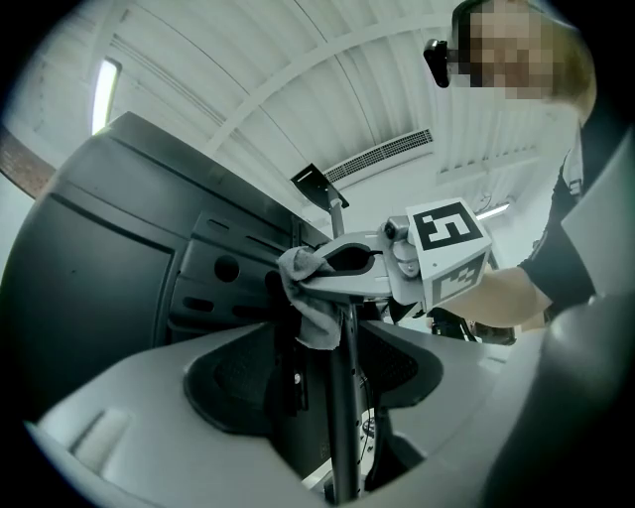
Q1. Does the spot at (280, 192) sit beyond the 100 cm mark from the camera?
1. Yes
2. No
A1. 1

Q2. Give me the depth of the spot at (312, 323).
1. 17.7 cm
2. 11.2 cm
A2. 1

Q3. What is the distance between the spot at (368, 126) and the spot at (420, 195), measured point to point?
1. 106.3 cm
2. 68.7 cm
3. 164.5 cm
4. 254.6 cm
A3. 1

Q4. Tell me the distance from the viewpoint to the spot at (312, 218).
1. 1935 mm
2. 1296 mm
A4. 1

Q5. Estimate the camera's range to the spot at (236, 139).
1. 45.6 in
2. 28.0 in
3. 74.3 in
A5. 1

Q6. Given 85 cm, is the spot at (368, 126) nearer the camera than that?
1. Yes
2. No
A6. 2

